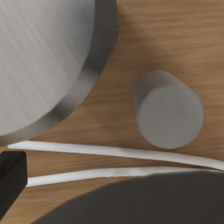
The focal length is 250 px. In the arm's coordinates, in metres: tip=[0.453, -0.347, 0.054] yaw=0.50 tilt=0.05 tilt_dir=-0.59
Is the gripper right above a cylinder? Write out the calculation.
Cylinder: pixel (167, 110)
Going straight down, the gripper lands at: (137, 112)
Gap right in the picture ≈ 0.012 m
Gap up in the picture ≈ 0.017 m
Picture right, in the arm's axes = (cos(yaw), sin(yaw)) = (cos(0.50), sin(0.50)) = (0.878, 0.479)
Picture up, in the arm's axes = (-sin(yaw), cos(yaw)) = (-0.479, 0.878)
Move = gap right × picture right + gap up × picture up = 0.012 × (0.878, 0.479) + 0.017 × (-0.479, 0.878) = (0.002, 0.021) m
New position = tip + move = (0.453, -0.347) + (0.002, 0.021) = (0.455, -0.326) m
Length of the move = √(0.002² + 0.021²) = 0.021 m
Lined up (within 0.02 m)? 0.021 ≥ 0.02, so no
